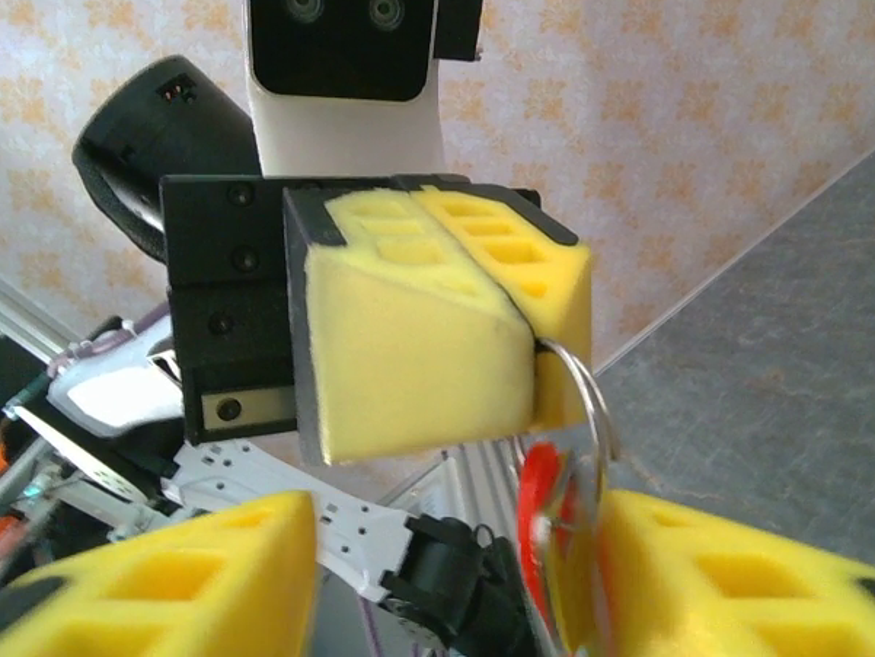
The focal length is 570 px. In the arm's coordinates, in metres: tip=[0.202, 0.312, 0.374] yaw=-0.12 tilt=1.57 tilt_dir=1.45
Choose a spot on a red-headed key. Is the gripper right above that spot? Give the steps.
Red-headed key: at (545, 541)
Going straight down, the gripper lands at: (459, 516)
Offset right in the picture ~ 0.017 m
Offset up in the picture ~ -0.017 m
Picture right, in the arm's axes = (cos(yaw), sin(yaw)) = (cos(-0.12), sin(-0.12)) = (0.993, -0.120)
Picture up, in the arm's axes = (-sin(yaw), cos(yaw)) = (0.120, 0.993)
Move = offset right * picture right + offset up * picture up = 0.017 * (0.993, -0.120) + (-0.017) * (0.120, 0.993) = (0.015, -0.019) m
New position = tip + move = (0.202, 0.312) + (0.015, -0.019) = (0.217, 0.293) m
Length of the move = sqrt(0.015**2 + (-0.019)**2) = 0.024 m
Lined up (within 0.02 m)? 0.024 >= 0.02, so no
